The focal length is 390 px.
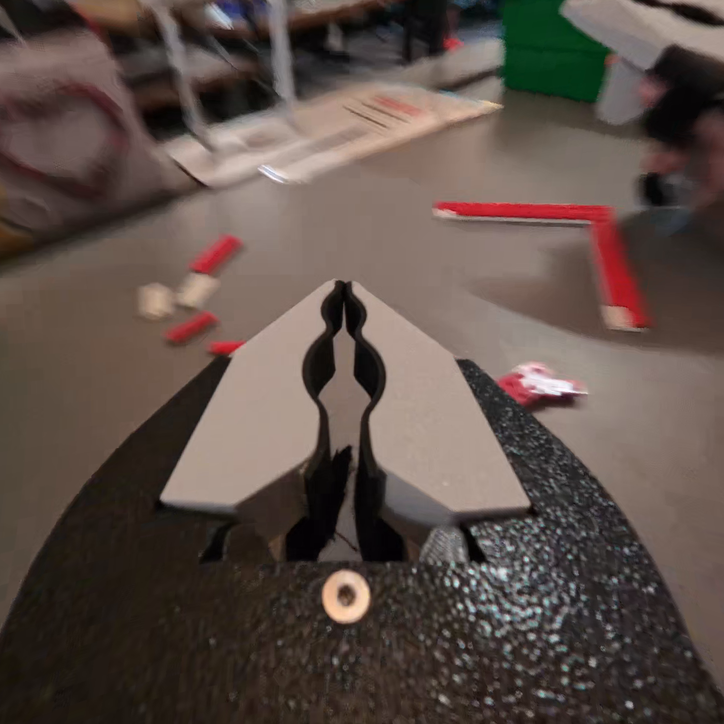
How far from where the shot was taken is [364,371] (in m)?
0.107

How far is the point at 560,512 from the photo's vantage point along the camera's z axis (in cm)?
6.8

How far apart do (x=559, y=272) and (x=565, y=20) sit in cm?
37.4

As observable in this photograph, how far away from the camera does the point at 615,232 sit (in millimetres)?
278

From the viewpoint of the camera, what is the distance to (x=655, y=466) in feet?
0.580

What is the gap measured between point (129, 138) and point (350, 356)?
0.340 meters

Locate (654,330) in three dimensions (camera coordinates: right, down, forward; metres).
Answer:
(0.160, -0.019, 0.225)

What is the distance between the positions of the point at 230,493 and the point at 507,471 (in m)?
0.048

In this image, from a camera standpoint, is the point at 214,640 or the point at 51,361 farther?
the point at 51,361

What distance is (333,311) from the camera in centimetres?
12.1

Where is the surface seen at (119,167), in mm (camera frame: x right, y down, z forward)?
(-250, -200, 370)

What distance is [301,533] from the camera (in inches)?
6.77

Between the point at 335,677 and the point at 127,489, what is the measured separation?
4.4 centimetres

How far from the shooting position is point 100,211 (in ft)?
1.268

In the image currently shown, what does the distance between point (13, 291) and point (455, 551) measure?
41.1 cm

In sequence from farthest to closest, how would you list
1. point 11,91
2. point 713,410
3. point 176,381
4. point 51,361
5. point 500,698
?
point 11,91 > point 51,361 > point 176,381 > point 713,410 > point 500,698

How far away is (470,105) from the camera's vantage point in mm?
486

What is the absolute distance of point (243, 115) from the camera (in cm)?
185.8

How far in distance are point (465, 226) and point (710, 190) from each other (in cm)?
14.7

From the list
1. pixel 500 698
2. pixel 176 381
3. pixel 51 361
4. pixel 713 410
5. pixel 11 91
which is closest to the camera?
pixel 500 698

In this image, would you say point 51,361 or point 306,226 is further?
point 306,226

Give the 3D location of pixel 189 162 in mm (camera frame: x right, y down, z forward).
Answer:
(-218, -250, 455)

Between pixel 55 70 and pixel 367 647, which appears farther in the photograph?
pixel 55 70
